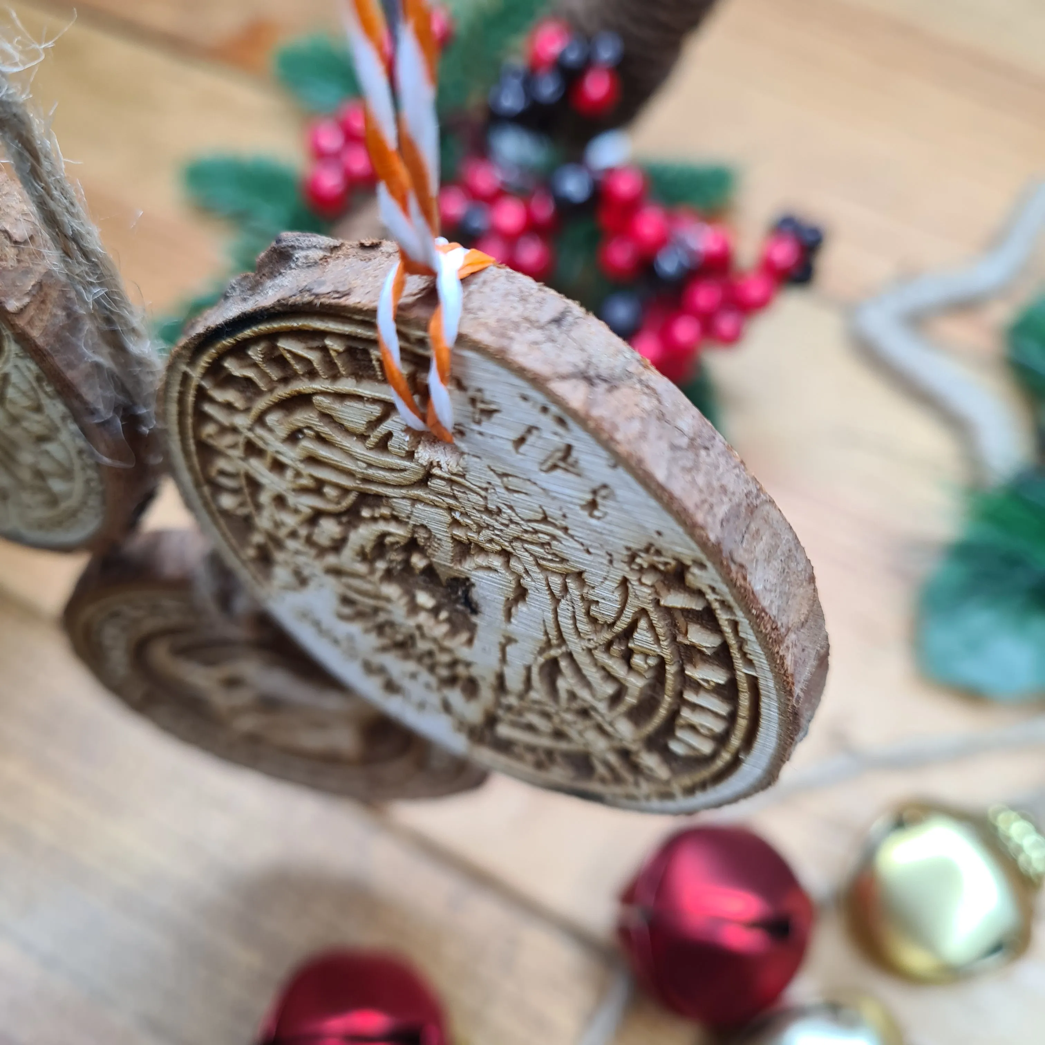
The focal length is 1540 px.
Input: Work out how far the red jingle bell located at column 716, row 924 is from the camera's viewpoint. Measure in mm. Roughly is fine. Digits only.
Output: 206
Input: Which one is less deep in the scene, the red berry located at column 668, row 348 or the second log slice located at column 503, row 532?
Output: second log slice
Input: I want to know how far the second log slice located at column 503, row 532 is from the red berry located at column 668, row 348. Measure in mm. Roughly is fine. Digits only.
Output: 97
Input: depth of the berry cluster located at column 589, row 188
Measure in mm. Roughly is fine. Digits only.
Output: 252
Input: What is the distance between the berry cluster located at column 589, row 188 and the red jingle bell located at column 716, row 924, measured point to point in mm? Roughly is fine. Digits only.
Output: 119
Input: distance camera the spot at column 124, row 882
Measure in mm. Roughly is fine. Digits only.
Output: 224
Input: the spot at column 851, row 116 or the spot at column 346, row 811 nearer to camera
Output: spot at column 346, row 811
